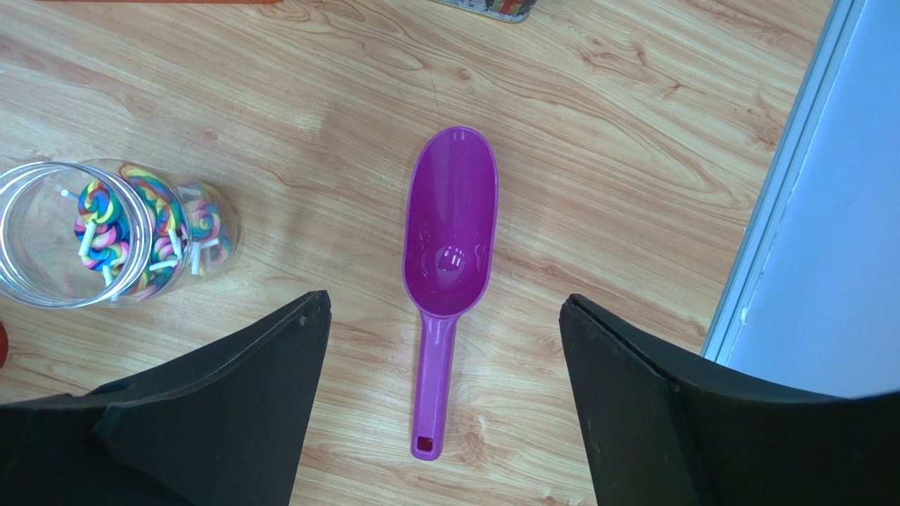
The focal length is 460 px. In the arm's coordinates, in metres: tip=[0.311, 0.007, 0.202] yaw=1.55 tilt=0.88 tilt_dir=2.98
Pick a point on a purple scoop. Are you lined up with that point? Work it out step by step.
Purple scoop: at (453, 222)
Where the gripper would land if lowered vertically: (405, 273)
Error right in the picture ≈ 0.032 m
Error up in the picture ≈ 0.035 m
Picture right, in the arm's axes = (cos(yaw), sin(yaw)) = (cos(1.55), sin(1.55)) = (0.021, 1.000)
Picture up, in the arm's axes = (-sin(yaw), cos(yaw)) = (-1.000, 0.021)
Move = error right × picture right + error up × picture up = 0.032 × (0.021, 1.000) + 0.035 × (-1.000, 0.021) = (-0.034, 0.033) m
Goal = tip + move = (0.311, 0.007) + (-0.034, 0.033) = (0.277, 0.040) m
Length of the move = √((-0.034)² + 0.033²) = 0.047 m
Lined up (within 0.02 m)? 0.047 ≥ 0.02, so no
